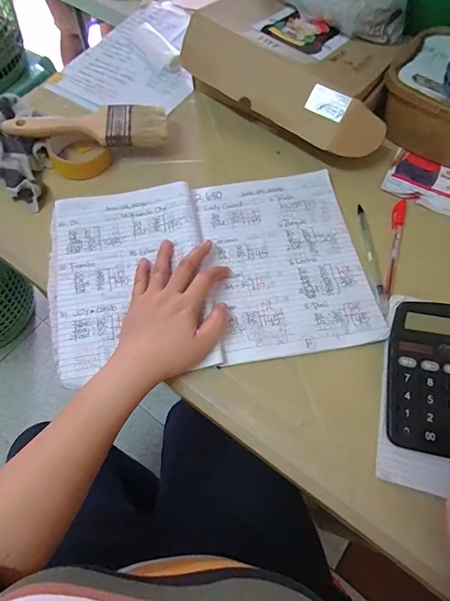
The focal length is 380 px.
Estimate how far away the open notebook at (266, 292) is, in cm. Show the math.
Edges: (46, 294), (356, 249)
Real size parallel to the image plane ≈ 37.9 cm
Size in the image = √((356 − 46)² + (294 − 249)²) = 313 px
Distance from the camera = focal length × real size ÷ size in the image = 380 × 37.9 ÷ 313 = 46.0 cm
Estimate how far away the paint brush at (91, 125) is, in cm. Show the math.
Edges: (0, 125), (166, 125)
Real size parallel to the image plane ≈ 23.1 cm
Size in the image = 166 − 0 = 166 px
Distance from the camera = focal length × real size ÷ size in the image = 380 × 23.1 ÷ 166 = 52.9 cm
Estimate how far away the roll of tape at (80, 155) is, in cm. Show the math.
Edges: (49, 158), (112, 158)
Real size parallel to the image plane ≈ 9.0 cm
Size in the image = 112 − 49 = 63 px
Distance from the camera = focal length × real size ÷ size in the image = 380 × 9.0 ÷ 63 = 54.3 cm
